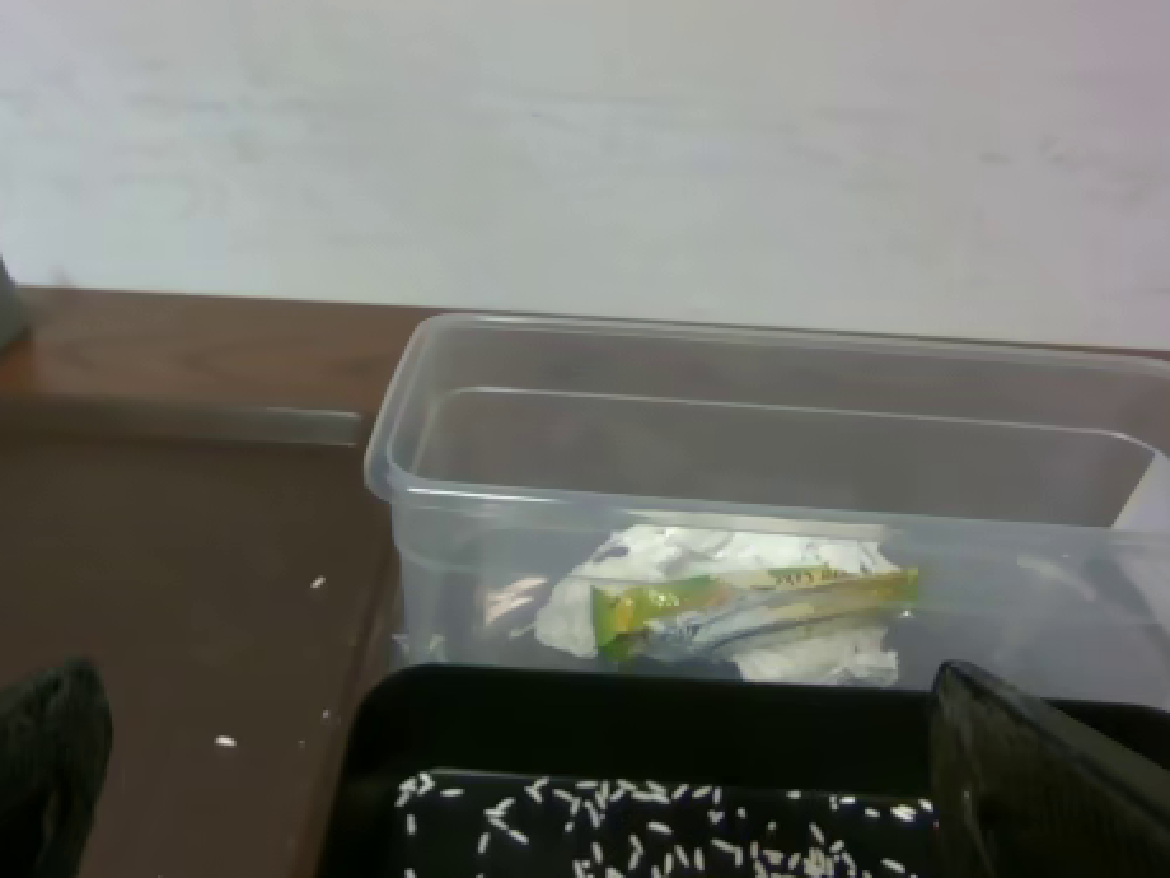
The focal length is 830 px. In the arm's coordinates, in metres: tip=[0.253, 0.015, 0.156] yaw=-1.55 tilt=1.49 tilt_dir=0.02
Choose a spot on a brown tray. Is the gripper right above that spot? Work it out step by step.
Brown tray: at (11, 535)
Where the gripper would land: below the picture
Gap right in the picture ≈ -0.227 m
Gap up in the picture ≈ 0.237 m
Picture right, in the arm's axes = (cos(yaw), sin(yaw)) = (cos(-1.55), sin(-1.55)) = (0.021, -1.000)
Picture up, in the arm's axes = (-sin(yaw), cos(yaw)) = (1.000, 0.021)
Move = gap right × picture right + gap up × picture up = -0.227 × (0.021, -1.000) + 0.237 × (1.000, 0.021) = (0.232, 0.232) m
Goal = tip + move = (0.253, 0.015) + (0.232, 0.232) = (0.485, 0.247) m
Distance to move = √(0.232² + 0.232²) = 0.328 m
Lined up (within 0.02 m)? 0.328 ≥ 0.02, so no
